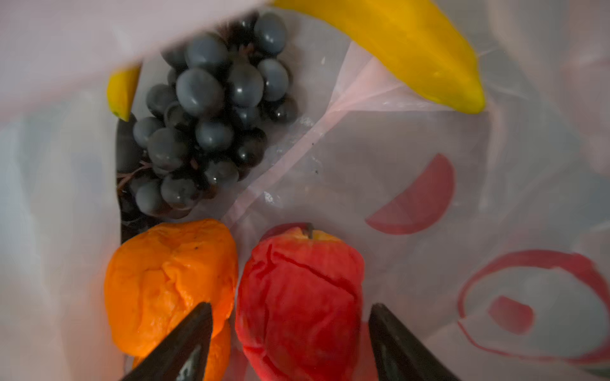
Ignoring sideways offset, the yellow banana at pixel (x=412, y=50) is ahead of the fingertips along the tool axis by 5.9 centimeters.
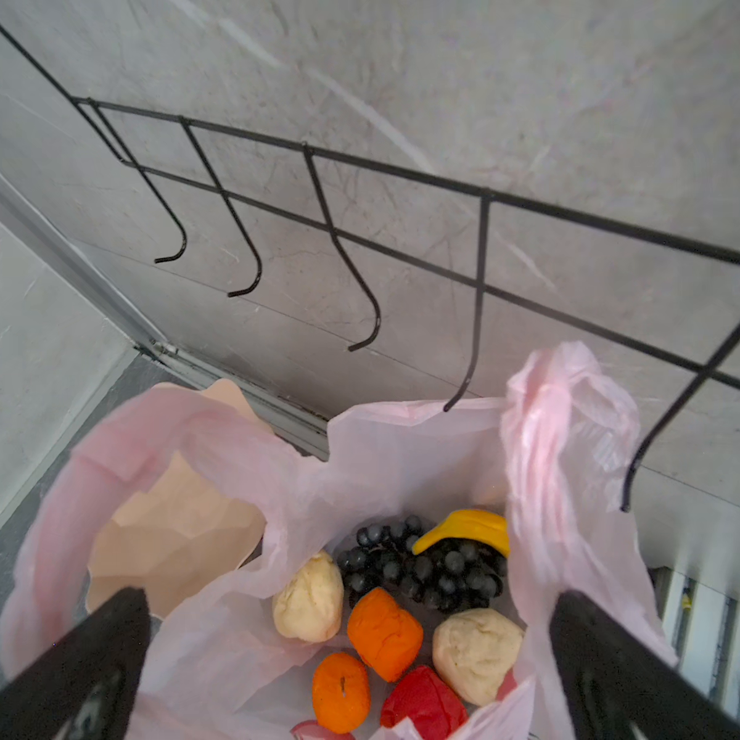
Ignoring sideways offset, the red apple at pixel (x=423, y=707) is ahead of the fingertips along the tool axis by 12.2 centimeters.
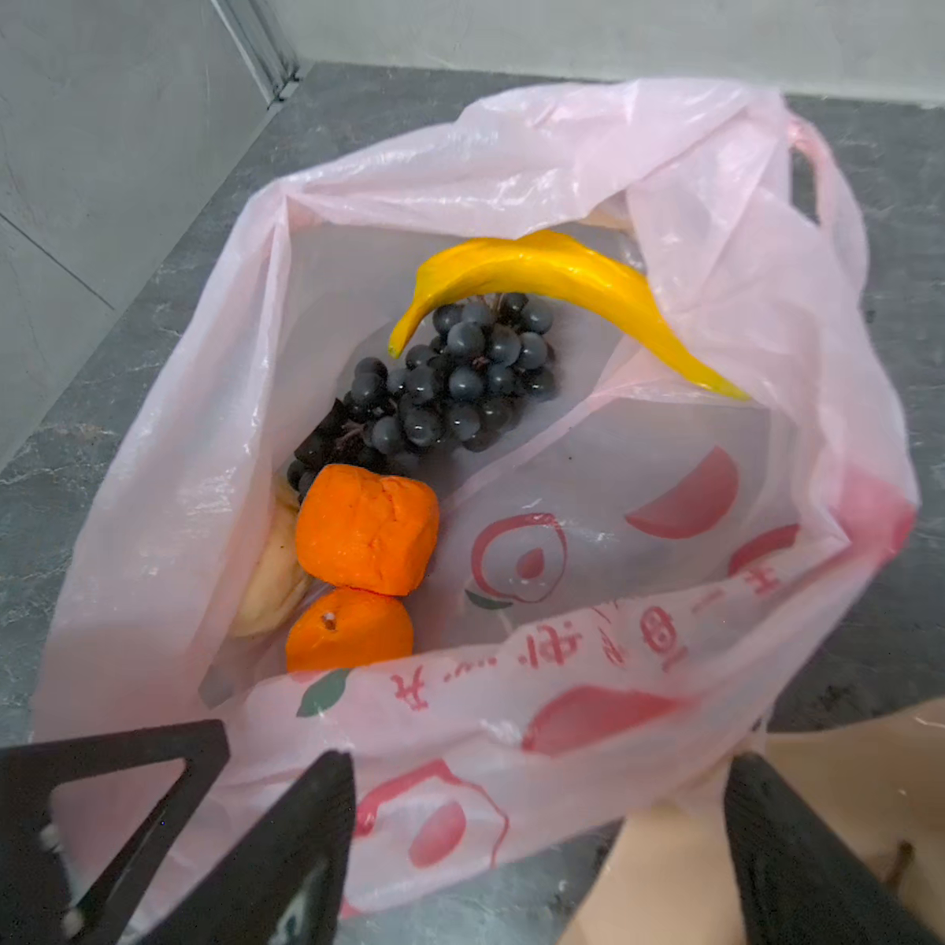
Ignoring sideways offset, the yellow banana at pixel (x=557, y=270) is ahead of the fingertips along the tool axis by 19.2 centimeters.
